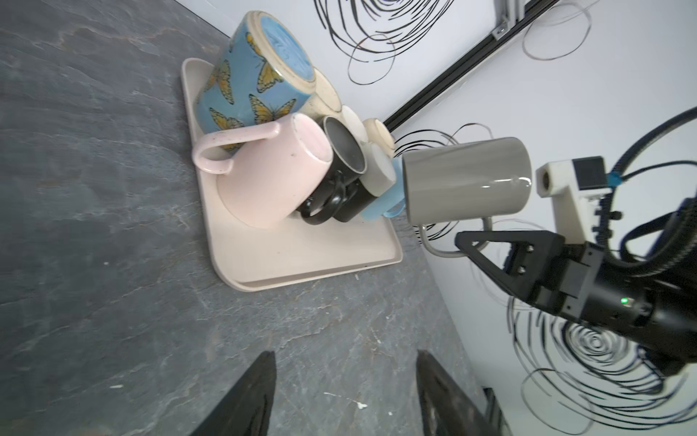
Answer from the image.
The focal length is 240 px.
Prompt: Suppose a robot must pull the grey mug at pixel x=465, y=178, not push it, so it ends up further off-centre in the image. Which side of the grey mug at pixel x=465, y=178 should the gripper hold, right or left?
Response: right

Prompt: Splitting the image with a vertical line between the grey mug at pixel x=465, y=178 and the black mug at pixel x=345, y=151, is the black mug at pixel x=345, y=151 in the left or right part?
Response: left

